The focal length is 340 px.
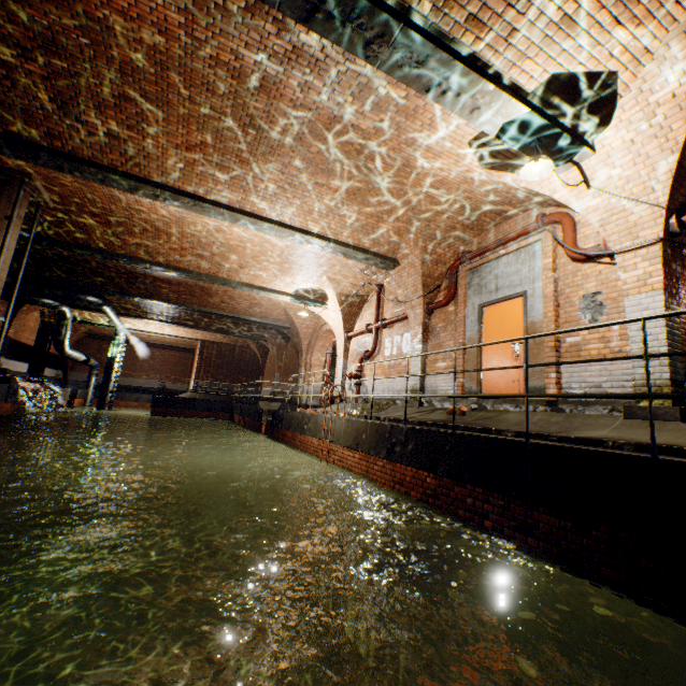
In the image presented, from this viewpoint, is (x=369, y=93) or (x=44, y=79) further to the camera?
(x=44, y=79)

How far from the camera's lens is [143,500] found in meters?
17.9

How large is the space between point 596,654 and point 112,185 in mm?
10239

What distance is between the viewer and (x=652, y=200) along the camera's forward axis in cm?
498

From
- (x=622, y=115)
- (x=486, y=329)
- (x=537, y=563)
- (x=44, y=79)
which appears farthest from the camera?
(x=486, y=329)

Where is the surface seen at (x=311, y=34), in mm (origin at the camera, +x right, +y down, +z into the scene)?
(-376, -3648, 4074)

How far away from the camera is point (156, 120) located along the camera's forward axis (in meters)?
5.91

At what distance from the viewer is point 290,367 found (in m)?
21.1

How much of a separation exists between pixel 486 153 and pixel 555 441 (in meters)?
4.63

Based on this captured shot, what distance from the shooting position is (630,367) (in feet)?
17.3

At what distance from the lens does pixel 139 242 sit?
34.6ft

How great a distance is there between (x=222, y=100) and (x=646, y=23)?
18.2 feet

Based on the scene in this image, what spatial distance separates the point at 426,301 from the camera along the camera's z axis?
9688 millimetres

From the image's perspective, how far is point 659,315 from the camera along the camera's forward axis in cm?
322

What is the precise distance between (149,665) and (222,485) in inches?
513

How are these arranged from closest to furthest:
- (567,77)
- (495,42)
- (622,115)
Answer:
(495,42), (567,77), (622,115)

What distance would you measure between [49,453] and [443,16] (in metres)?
26.3

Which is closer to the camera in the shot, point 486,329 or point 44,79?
point 44,79

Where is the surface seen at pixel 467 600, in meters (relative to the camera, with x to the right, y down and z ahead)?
(1.65, 3.43, 4.58)

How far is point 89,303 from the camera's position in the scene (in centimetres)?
1651

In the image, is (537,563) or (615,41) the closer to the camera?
(537,563)

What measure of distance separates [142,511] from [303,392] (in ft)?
30.7

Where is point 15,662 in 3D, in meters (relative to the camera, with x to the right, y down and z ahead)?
(-6.56, 6.41, 6.89)
